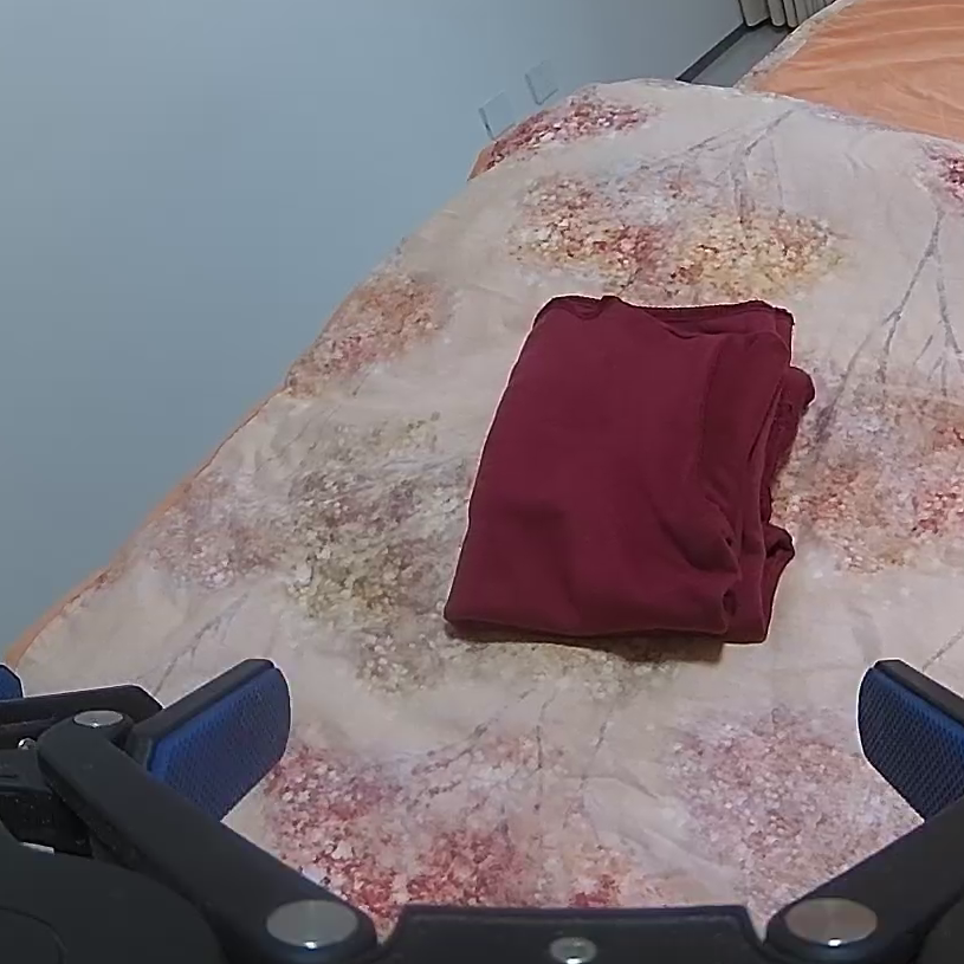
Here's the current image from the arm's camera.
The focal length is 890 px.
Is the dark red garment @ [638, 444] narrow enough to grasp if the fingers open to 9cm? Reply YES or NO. NO
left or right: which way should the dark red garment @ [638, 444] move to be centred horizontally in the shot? left
